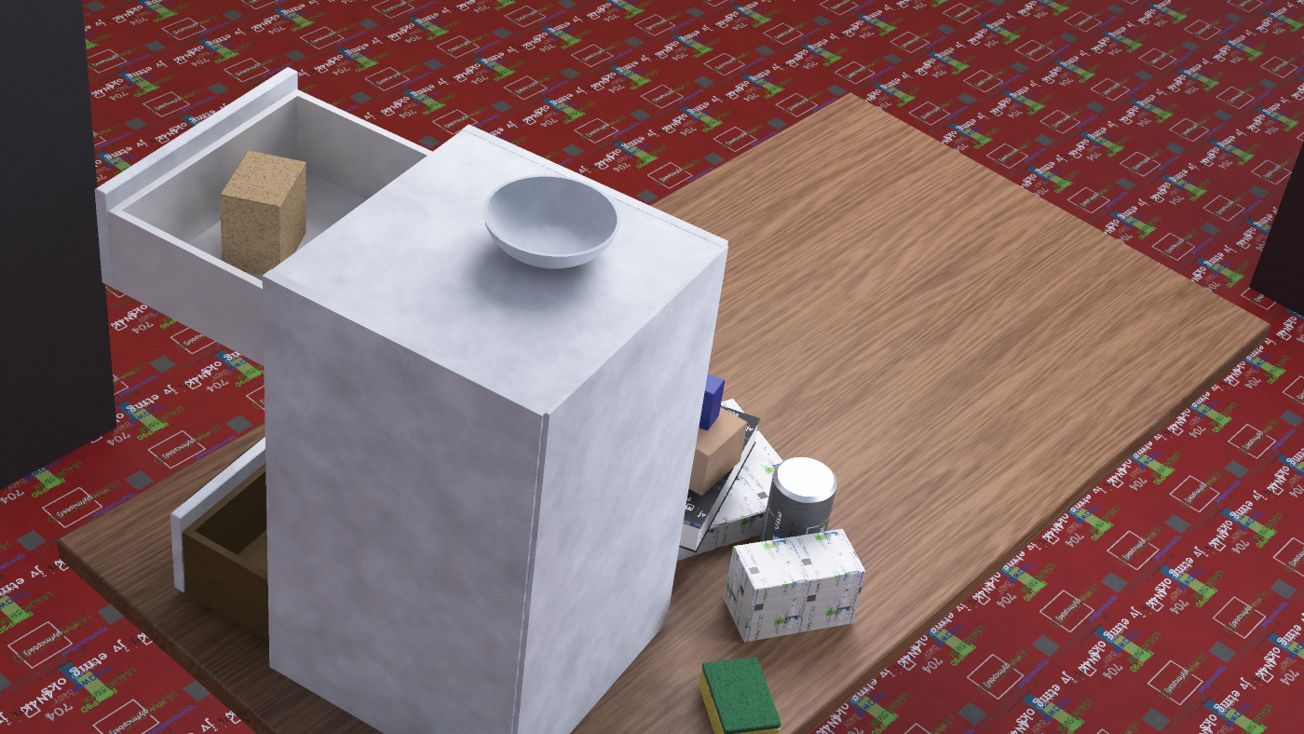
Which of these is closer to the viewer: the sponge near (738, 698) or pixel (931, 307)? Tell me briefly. The nearer one is the sponge near (738, 698).
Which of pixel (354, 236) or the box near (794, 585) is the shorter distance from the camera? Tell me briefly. Pixel (354, 236) is the nearer one.
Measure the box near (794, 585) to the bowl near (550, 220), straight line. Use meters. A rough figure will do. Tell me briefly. Best guess: 0.5 m.
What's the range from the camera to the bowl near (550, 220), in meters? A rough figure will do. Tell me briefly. The bowl near (550, 220) sits about 1.8 m away.
